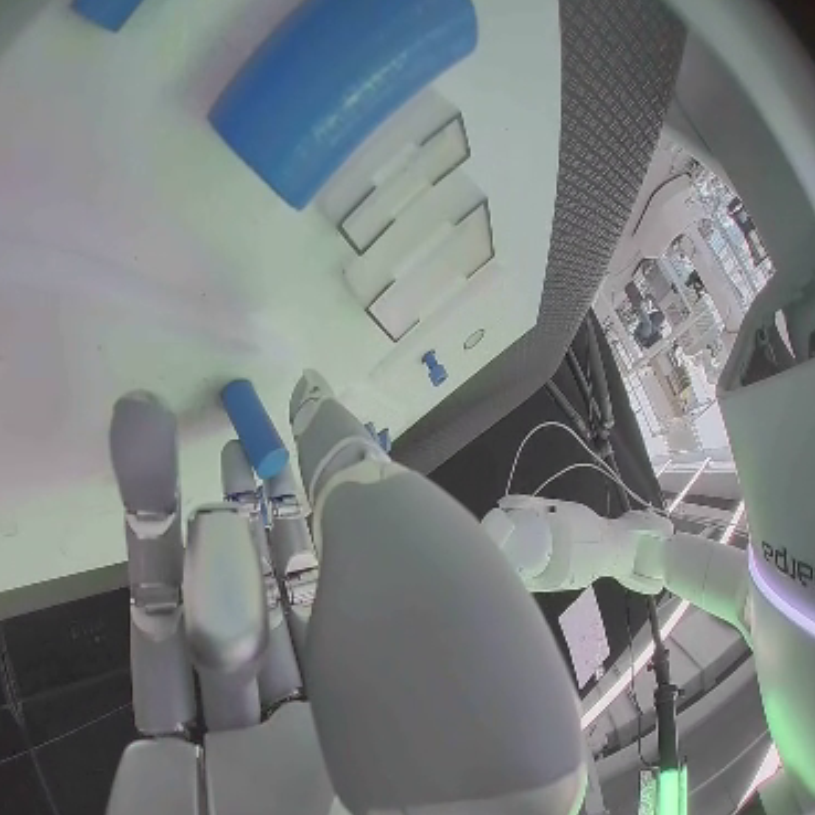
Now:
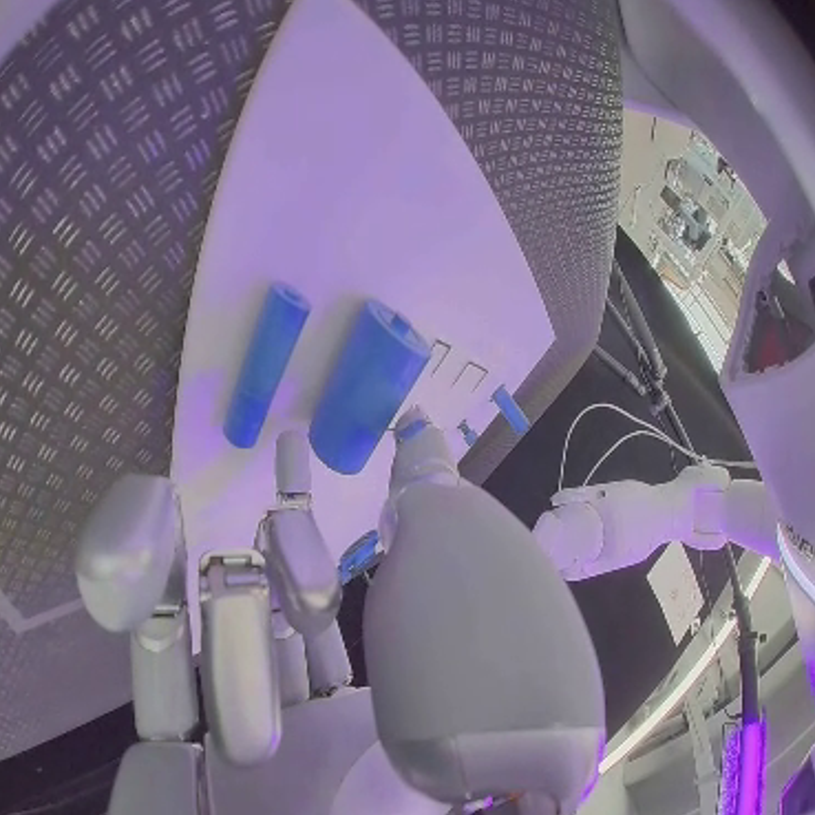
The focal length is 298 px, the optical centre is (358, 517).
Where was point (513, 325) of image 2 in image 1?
[519, 251]
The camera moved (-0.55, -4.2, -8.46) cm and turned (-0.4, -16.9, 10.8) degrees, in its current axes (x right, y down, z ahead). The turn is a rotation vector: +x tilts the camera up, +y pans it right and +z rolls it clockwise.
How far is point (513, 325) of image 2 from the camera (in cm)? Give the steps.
In image 1: (519, 251)
Lens distortion: too large to triangulate
Depth by eye ~ 20.2 cm
